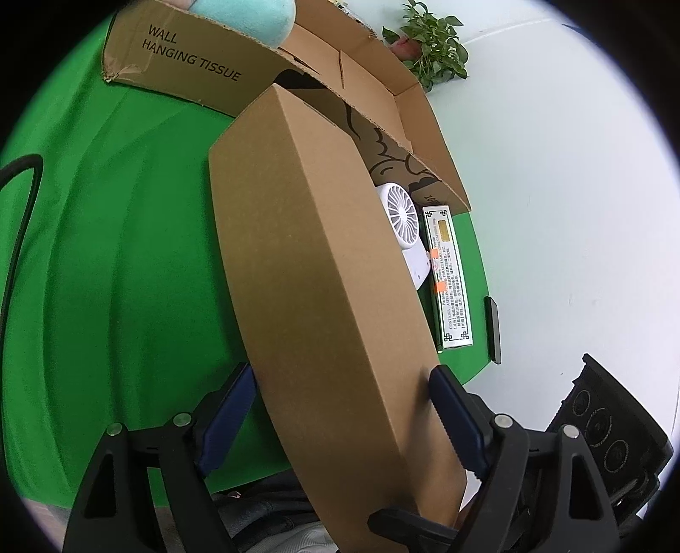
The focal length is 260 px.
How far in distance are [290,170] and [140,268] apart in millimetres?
82

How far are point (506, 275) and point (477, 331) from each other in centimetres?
28.2

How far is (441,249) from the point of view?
313 mm

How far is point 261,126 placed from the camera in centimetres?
10.3

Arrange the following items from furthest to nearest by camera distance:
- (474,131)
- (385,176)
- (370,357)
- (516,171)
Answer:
(474,131) → (516,171) → (385,176) → (370,357)

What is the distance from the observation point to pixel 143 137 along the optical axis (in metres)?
0.097

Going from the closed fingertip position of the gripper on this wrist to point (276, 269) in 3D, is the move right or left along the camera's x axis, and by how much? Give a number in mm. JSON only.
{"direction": "left", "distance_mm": 26}

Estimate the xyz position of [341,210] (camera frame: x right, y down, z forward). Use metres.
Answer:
(0.000, -0.035, 0.107)

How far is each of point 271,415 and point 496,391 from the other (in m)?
0.715

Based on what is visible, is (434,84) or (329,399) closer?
(329,399)

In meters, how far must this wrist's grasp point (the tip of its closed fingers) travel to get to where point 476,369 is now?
0.416

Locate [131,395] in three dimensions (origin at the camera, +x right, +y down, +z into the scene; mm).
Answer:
(-92, 44, 79)

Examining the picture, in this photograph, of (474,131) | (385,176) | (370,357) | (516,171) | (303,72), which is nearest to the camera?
(370,357)

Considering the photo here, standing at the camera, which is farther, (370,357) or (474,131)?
(474,131)

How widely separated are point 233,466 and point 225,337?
69 millimetres

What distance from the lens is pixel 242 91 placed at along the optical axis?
0.122 metres

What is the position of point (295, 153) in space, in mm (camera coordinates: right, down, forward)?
(-19, -58, 96)

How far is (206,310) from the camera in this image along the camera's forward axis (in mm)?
117

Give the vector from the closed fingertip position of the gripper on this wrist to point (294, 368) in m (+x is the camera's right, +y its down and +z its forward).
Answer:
(-0.019, -0.004, -0.028)

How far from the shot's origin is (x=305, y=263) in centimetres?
9.7

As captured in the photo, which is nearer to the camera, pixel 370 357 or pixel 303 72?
pixel 370 357

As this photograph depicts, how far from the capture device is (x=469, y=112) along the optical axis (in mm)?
709

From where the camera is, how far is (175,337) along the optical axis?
102mm

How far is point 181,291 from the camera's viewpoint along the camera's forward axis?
0.357ft

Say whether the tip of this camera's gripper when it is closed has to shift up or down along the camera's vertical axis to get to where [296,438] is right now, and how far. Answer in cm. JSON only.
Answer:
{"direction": "down", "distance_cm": 3.2}

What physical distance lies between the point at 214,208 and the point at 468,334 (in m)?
0.295

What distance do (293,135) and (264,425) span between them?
0.475ft
